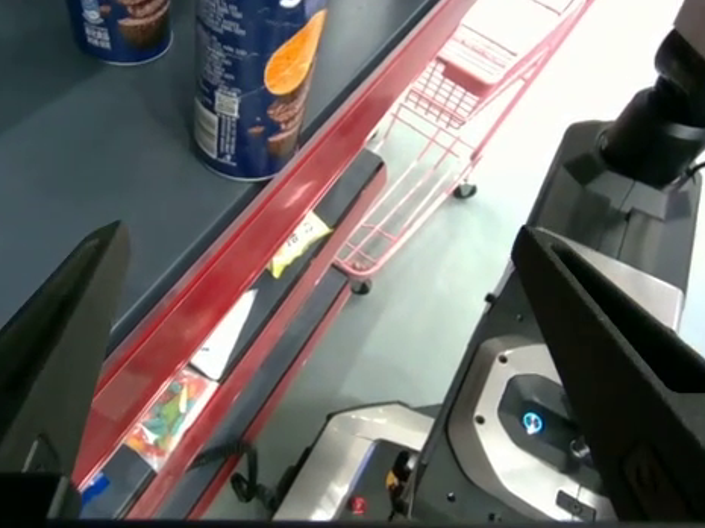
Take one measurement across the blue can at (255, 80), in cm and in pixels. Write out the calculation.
Actual span ~ 5.8 cm
Endpoints: (198, 79), (309, 81)
Apparent span = sqrt((309 - 198)**2 + (81 - 79)**2) = 111 px
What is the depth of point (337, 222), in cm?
82.0
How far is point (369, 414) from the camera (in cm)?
98.5
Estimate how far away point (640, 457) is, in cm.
8.3
